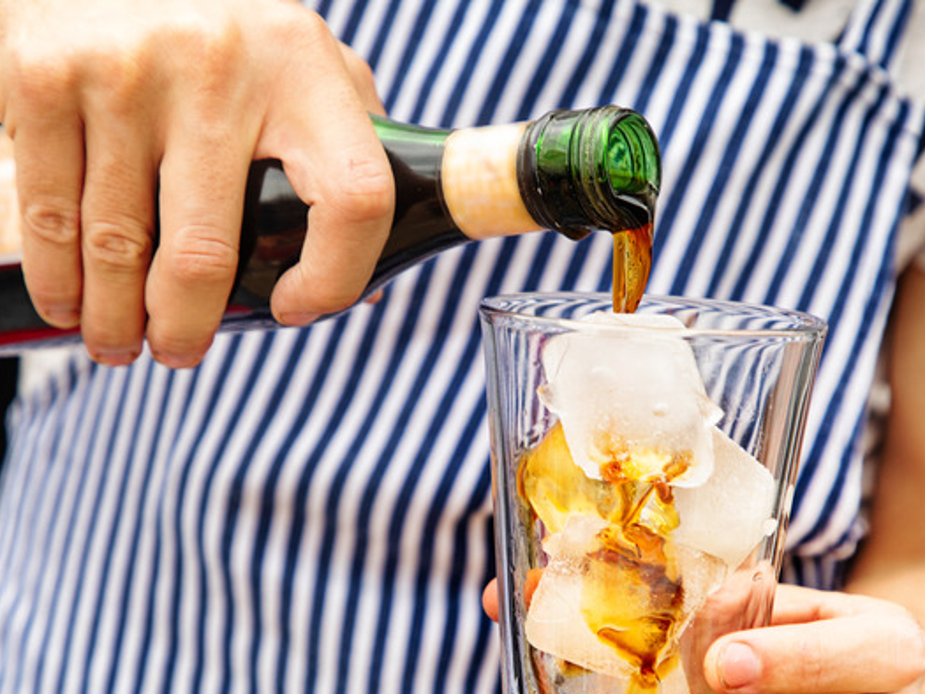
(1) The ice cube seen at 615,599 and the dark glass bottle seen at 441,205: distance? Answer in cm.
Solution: 13.2
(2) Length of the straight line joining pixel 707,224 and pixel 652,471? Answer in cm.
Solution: 19.5
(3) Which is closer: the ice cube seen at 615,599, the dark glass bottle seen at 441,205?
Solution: ice cube
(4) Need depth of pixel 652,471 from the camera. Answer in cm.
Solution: 38.4
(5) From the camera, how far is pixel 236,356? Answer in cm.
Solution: 58.1
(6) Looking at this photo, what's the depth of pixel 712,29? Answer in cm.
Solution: 55.4
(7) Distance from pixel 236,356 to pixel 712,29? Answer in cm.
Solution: 19.5
